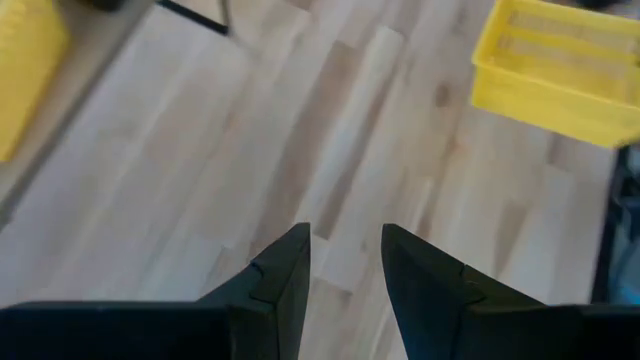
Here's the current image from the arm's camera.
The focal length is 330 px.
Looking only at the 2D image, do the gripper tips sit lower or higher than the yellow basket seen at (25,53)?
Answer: lower
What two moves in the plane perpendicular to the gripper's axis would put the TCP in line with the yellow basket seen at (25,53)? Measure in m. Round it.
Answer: left: 0.17 m / up: 0.06 m
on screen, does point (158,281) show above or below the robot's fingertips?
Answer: below
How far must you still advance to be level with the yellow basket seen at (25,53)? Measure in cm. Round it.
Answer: approx. 9 cm
